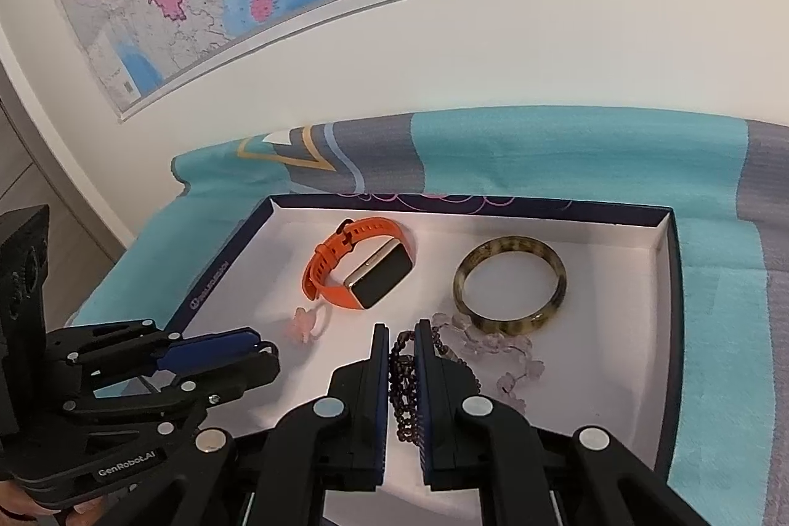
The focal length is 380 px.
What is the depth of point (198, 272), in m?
0.327
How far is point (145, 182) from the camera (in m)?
0.714
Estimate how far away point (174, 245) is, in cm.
39.0
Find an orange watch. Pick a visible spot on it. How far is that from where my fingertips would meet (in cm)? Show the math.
Where the fingertips would meet: at (402, 345), depth ≈ 12.9 cm
Orange watch: at (390, 262), depth ≈ 21.9 cm
Forward = object depth − fingertip depth = 21.9 − 12.9 = 9.0 cm
Right of the fingertips ≈ -0.6 cm
Down from the fingertips ≈ -2.4 cm
Straight-line distance = √(forward² + right² + down²) = √(9.0² + (-0.6)² + (-2.4)²) = 9.3 cm
